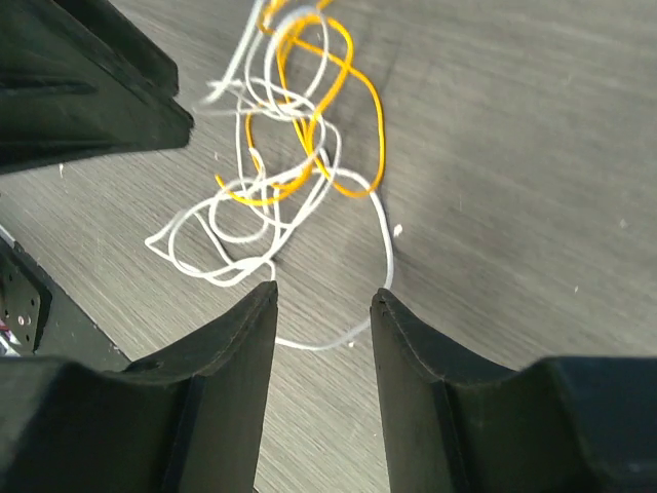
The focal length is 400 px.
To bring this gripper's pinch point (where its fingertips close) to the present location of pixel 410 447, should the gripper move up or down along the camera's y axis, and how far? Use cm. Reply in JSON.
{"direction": "down", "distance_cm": 2.1}

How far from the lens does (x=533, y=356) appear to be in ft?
0.511

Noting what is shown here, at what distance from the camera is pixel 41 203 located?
0.332m

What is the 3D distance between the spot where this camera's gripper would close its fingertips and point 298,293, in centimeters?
6.2

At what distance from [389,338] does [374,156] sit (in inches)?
3.87

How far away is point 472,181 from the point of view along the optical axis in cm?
15.8

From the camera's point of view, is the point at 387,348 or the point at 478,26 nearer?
the point at 387,348

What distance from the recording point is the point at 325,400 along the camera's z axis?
0.688ft

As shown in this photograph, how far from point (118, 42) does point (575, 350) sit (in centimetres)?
21.2

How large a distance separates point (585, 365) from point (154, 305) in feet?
0.914

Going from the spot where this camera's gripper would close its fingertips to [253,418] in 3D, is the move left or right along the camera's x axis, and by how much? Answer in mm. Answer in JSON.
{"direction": "left", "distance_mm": 17}

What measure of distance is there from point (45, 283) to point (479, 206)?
36.2 centimetres

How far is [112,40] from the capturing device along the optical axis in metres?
0.157

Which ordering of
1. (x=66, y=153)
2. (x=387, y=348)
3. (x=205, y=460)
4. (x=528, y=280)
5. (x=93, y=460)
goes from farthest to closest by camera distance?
(x=528, y=280) → (x=66, y=153) → (x=387, y=348) → (x=205, y=460) → (x=93, y=460)

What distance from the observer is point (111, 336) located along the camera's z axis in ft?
1.002

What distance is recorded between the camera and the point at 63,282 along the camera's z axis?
331mm

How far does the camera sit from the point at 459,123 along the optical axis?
158mm

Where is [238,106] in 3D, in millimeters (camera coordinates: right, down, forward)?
(-48, -74, 212)

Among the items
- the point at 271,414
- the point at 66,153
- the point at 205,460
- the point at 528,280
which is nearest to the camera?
the point at 205,460

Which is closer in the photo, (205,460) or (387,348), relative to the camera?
(205,460)

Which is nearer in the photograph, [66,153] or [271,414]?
[66,153]

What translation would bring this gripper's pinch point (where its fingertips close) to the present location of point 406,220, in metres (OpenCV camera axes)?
(0.036, -0.029, 0.025)

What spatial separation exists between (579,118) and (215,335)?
0.451 feet

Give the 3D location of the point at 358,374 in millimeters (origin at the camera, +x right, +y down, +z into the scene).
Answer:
(14, 63, 197)

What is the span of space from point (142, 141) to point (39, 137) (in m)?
0.030

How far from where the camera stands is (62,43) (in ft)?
0.369

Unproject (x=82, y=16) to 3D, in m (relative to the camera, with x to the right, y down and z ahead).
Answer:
(-0.092, -0.085, 0.147)
